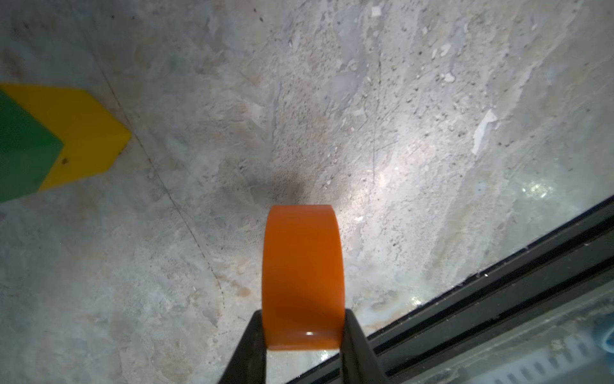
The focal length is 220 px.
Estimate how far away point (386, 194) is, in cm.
13.5
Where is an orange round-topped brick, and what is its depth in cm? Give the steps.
Position in the image: (303, 288)
Endpoints: (262, 277), (343, 277)
Size in pixels = 343 - 262 = 81 px
True size ≈ 3.0 cm
Distance = focal length * true size / size in pixels = 220 * 3.0 / 81 = 8.1 cm
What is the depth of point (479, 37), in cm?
10.6
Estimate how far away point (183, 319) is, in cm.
17.7
